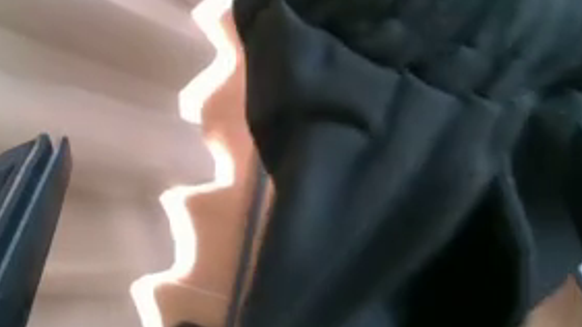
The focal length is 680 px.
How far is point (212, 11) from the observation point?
4.618ft

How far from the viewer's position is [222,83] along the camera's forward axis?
5.024 ft

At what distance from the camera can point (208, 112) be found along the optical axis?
1.518m

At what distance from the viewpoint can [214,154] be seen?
61.39 inches

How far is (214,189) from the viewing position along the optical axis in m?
1.536

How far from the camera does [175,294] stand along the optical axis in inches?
60.49

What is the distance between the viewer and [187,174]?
1495 mm

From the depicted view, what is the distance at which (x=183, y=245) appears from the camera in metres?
1.549

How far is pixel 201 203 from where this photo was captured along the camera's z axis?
154.3 cm
